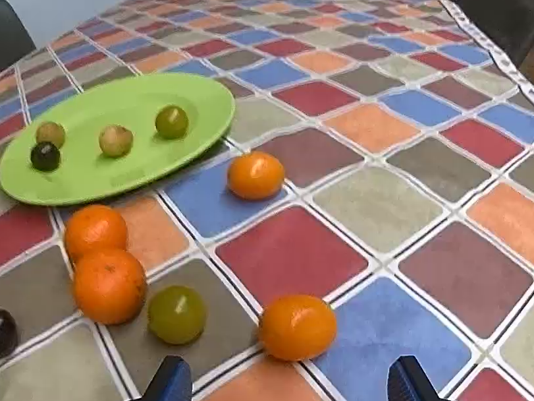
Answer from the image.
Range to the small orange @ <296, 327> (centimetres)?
About 17.2 centimetres
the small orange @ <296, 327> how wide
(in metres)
About 0.034 metres
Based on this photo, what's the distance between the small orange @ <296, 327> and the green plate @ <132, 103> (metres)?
About 0.317 metres
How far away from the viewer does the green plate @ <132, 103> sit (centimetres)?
About 37.2 centimetres
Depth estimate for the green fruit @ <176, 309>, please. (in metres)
About 0.182 metres
